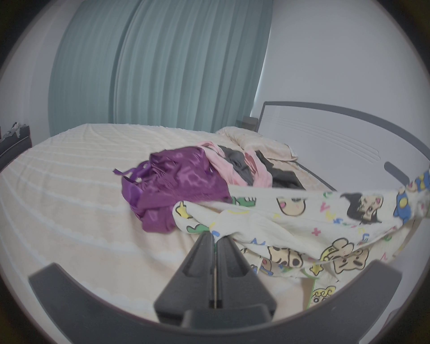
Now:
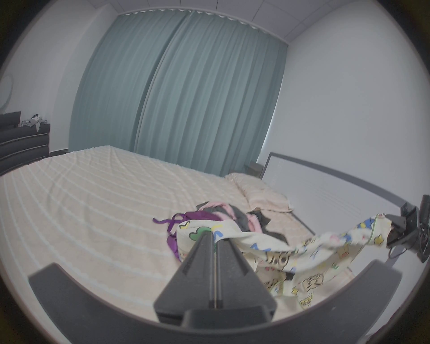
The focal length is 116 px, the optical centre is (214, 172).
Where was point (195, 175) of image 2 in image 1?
[180, 131]
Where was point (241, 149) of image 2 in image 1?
[232, 103]
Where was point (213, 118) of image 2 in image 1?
[195, 71]
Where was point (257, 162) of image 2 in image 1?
[251, 115]
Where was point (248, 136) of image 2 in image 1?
[237, 89]
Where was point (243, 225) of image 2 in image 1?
[237, 160]
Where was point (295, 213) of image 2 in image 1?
[299, 163]
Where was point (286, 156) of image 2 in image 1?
[283, 101]
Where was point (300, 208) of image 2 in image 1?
[305, 155]
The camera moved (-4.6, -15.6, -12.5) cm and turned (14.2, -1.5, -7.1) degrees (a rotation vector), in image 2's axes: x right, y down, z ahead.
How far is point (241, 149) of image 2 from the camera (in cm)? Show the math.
Same point in image 1: (232, 103)
Lens distortion: too large to triangulate
Depth ≈ 165.4 cm
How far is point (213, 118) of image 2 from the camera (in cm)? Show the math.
Same point in image 1: (195, 71)
Lens distortion: too large to triangulate
Depth ≈ 142.0 cm
